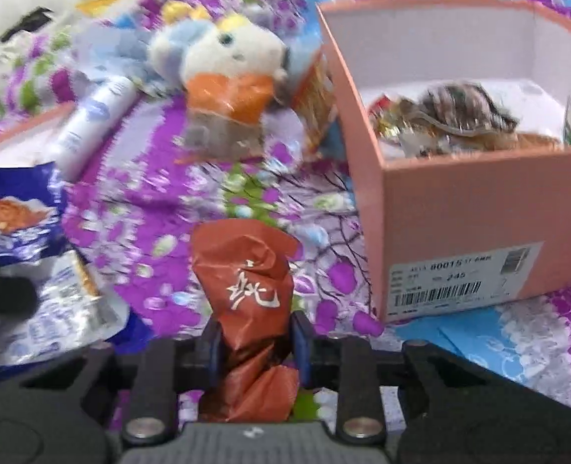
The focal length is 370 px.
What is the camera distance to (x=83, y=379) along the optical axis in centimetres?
6.6

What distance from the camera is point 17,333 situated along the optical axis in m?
0.13

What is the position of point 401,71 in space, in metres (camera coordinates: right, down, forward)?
(0.154, -0.208, 0.433)

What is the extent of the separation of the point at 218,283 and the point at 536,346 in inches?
7.45

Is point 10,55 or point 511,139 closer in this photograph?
point 511,139

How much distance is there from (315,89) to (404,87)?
0.14 metres

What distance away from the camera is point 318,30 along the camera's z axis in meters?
0.59

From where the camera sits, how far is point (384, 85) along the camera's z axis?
17.60 inches

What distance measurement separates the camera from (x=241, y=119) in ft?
1.22

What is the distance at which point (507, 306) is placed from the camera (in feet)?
0.68

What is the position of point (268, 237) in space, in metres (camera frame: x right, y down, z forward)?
(-0.007, 0.002, 0.156)

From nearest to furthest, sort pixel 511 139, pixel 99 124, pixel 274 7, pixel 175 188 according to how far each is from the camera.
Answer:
1. pixel 511 139
2. pixel 175 188
3. pixel 99 124
4. pixel 274 7

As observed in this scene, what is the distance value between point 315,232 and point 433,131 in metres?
0.14

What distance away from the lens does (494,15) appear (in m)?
0.36

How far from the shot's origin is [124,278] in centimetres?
29.1

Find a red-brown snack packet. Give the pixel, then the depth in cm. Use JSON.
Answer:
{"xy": [243, 274], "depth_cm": 14.2}

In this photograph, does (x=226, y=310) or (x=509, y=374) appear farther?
(x=509, y=374)

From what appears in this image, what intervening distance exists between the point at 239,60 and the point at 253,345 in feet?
1.17

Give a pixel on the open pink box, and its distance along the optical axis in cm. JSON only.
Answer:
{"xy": [474, 203], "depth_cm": 14.9}
